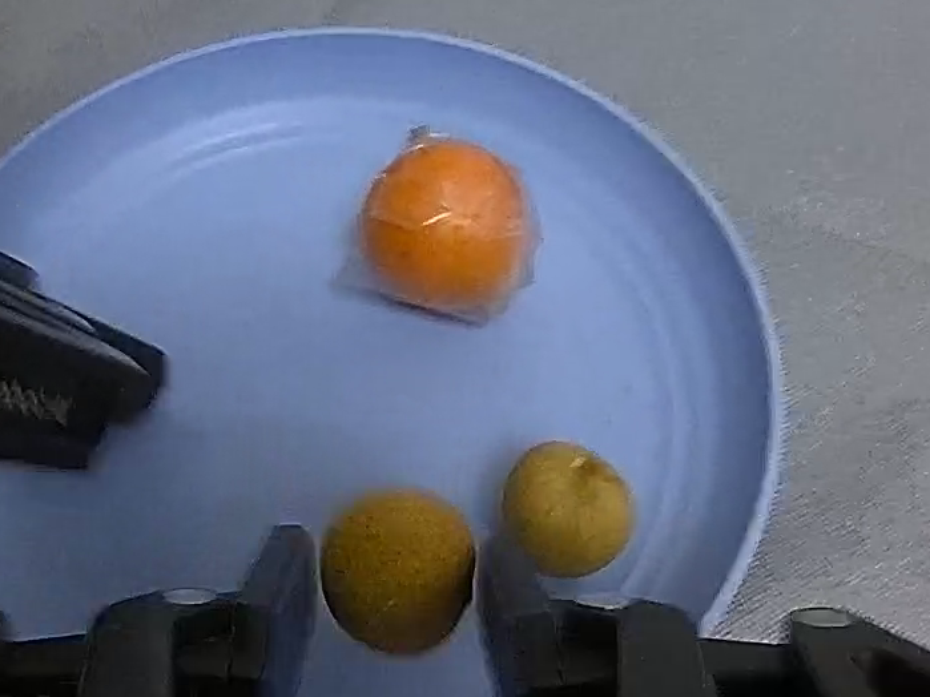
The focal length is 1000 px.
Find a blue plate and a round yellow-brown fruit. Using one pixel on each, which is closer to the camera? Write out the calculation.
Blue plate: pixel (189, 201), depth ≈ 25.6 cm
Round yellow-brown fruit: pixel (395, 560), depth ≈ 13.3 cm
Compare the depths: 13.3 < 25.6
Answer: round yellow-brown fruit
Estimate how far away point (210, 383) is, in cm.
22.7
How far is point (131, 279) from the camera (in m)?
0.243
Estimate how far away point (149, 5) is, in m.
0.312
